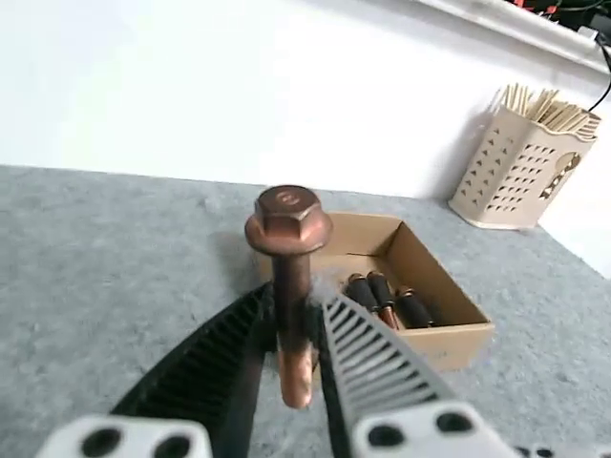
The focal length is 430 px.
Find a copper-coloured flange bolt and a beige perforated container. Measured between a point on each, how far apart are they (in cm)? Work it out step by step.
Copper-coloured flange bolt: at (289, 226), depth ≈ 9.8 cm
Beige perforated container: at (522, 162), depth ≈ 59.0 cm
Offset across the image ≈ 31.3 cm
Depth offset = 59.0 − 9.8 = 49.2 cm
Distance = √(offset across the image² + depth offset²) = √(31.3² + 49.2²) = 58.3 cm
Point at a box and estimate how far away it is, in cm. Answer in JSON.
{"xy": [366, 243], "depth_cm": 44.7}
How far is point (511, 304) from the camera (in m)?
0.472
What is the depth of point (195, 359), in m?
0.098
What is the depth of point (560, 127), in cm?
61.2
